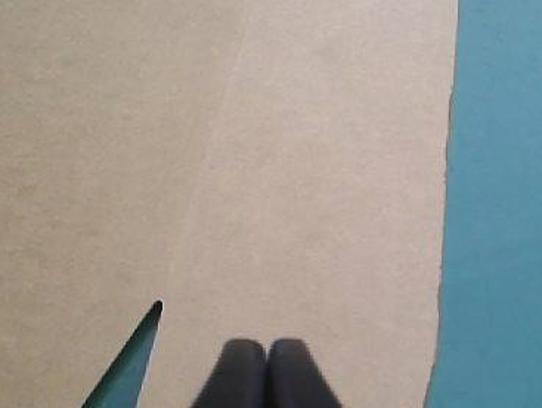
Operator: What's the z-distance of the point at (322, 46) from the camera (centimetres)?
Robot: Approximately 34.0 cm.
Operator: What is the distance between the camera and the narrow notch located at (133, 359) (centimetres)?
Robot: Approximately 25.0 cm.
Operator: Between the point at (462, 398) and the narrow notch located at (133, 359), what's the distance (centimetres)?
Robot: Approximately 11.3 cm.
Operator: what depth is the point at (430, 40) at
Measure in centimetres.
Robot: Approximately 34.5 cm.
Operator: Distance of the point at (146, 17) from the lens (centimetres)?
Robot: Approximately 34.6 cm.
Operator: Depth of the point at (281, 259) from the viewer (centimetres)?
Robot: Approximately 27.4 cm.
